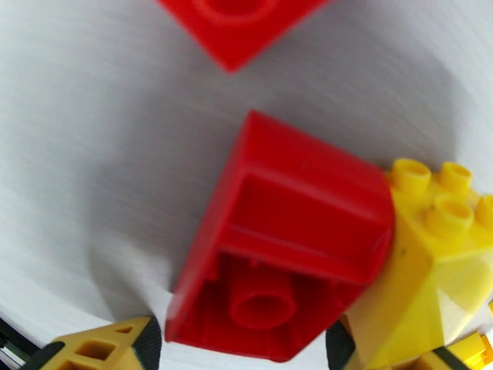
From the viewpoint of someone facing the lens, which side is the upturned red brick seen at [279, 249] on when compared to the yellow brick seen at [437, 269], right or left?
right
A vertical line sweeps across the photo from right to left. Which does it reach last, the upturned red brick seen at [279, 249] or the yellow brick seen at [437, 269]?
the upturned red brick
